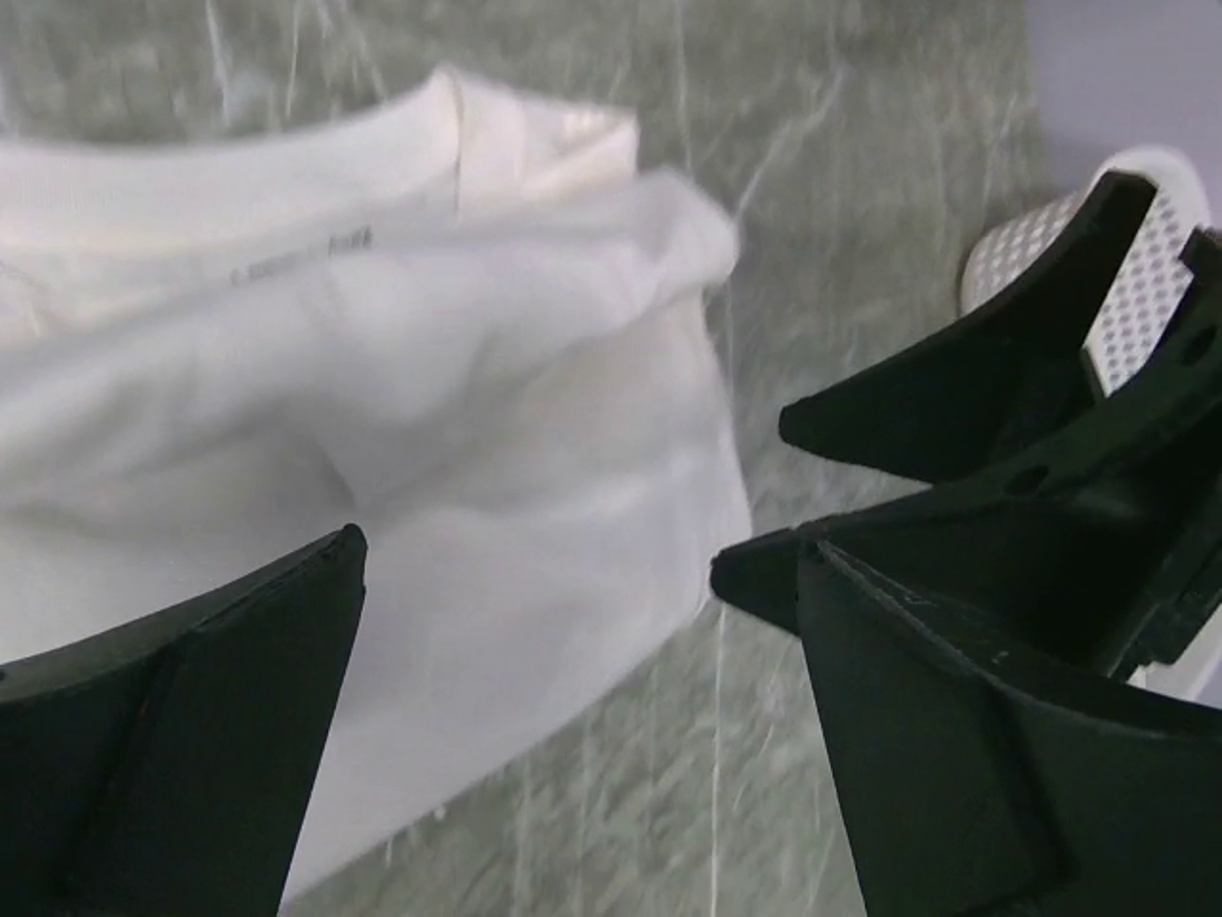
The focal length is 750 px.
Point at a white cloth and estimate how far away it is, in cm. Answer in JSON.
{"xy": [413, 319], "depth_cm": 19.1}
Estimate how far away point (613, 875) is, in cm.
31.5
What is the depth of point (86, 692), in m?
0.072
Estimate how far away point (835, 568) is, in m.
0.125
